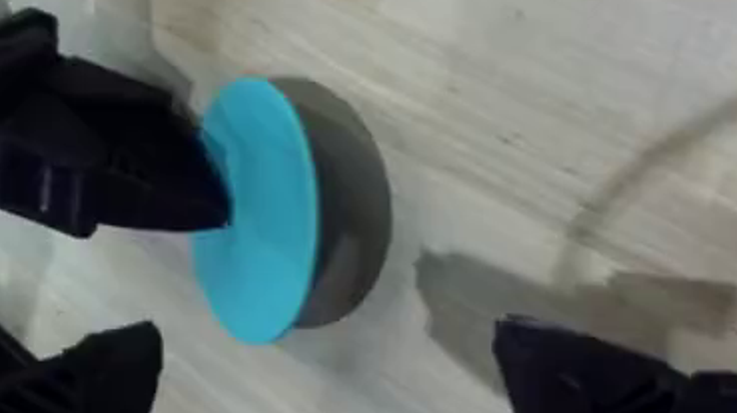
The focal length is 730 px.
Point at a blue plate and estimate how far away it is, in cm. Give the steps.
Pixel: (256, 256)
Edge pixels: (246, 342), (269, 83)
Apparent size = √((269 - 246)² + (342 - 83)²) = 260 px
Actual size ≈ 11.2 cm
Depth = focal length × actual size / apparent size = 730 × 11.2 / 260 = 31.4 cm
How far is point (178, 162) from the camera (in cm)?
32.9
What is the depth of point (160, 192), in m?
0.308
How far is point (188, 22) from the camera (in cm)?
34.5
